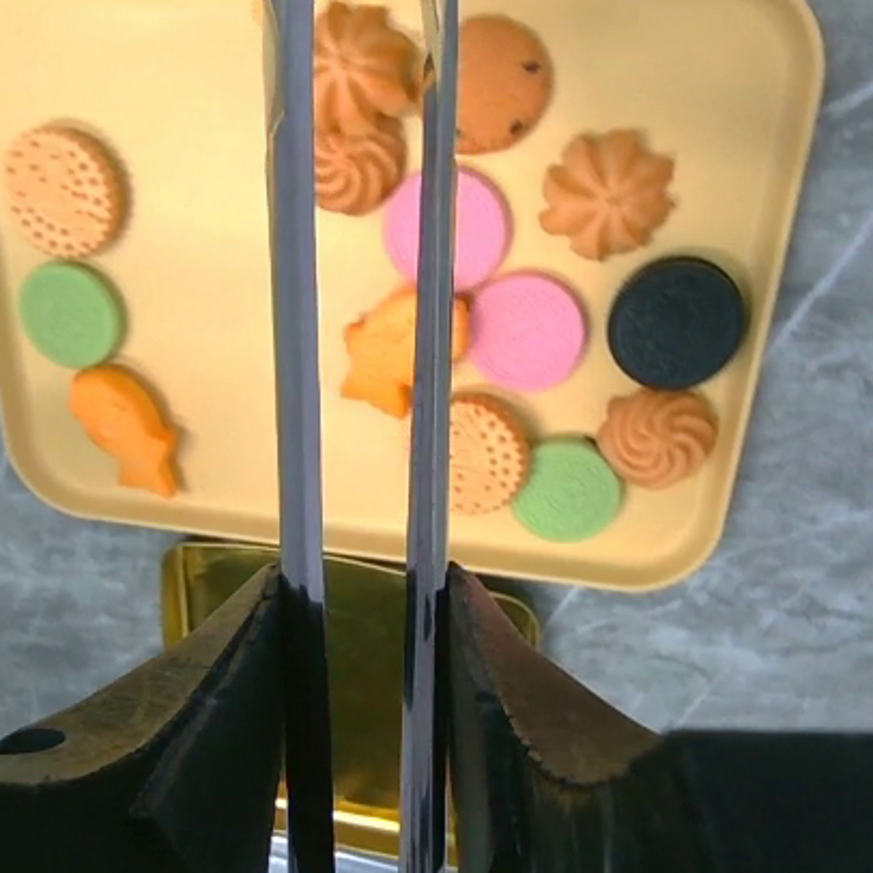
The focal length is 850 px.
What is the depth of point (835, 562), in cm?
33.3
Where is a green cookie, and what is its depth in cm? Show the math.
Pixel: (568, 497)
Edges: (530, 475), (616, 511)
Size in the image = sqrt((616 - 530)^2 + (511 - 475)^2) = 93 px
True size: about 3.6 cm
Depth = focal length * true size / size in the image = 850 * 3.6 / 93 = 32.9 cm
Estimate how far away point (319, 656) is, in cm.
12.5
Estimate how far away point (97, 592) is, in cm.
42.2
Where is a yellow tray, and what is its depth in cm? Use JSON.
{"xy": [697, 56], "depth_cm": 26.4}
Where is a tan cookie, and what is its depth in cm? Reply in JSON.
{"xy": [67, 201], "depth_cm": 31.9}
